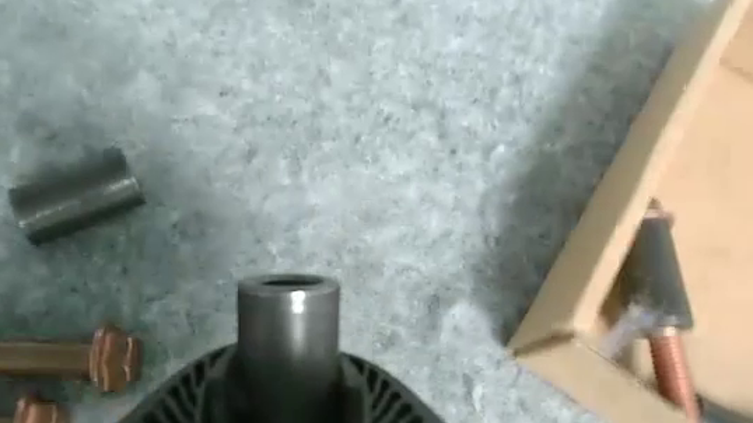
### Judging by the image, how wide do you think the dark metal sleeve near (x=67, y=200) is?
1.7 cm

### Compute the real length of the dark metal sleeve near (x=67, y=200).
3.3 cm

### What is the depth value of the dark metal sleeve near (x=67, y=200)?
17.5 cm

